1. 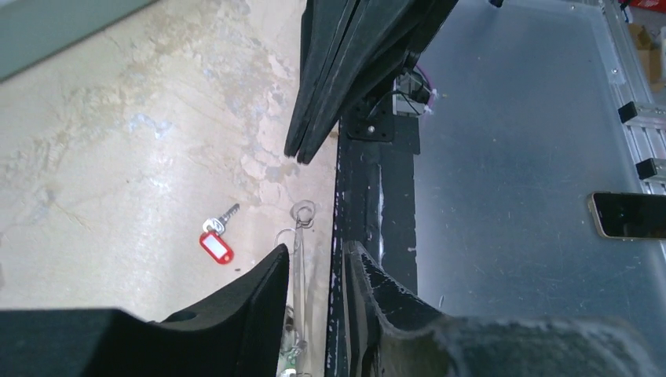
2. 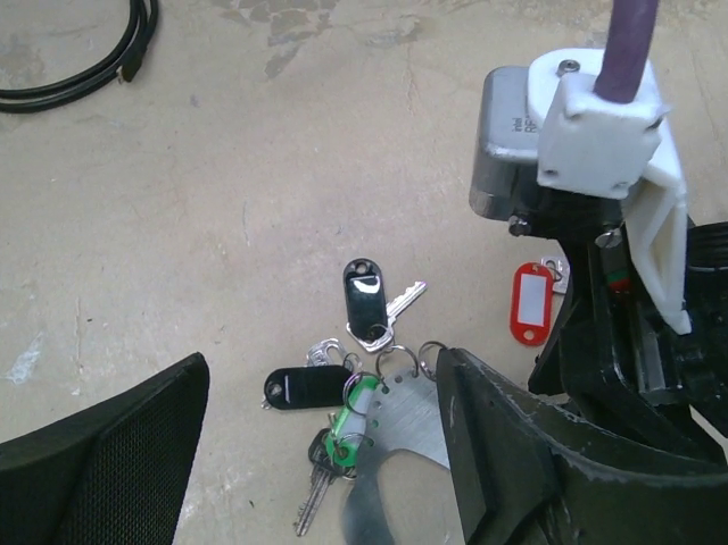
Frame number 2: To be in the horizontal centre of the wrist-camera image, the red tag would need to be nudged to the left.
